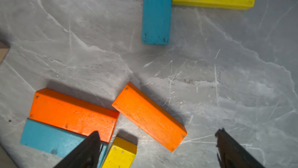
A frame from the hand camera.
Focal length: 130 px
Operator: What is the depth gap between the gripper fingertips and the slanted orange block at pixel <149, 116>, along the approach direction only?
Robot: 0.043 metres
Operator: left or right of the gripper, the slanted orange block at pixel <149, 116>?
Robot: left
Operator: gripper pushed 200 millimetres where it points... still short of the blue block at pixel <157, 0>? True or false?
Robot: false
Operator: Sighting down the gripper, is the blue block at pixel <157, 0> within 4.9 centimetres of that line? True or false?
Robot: false
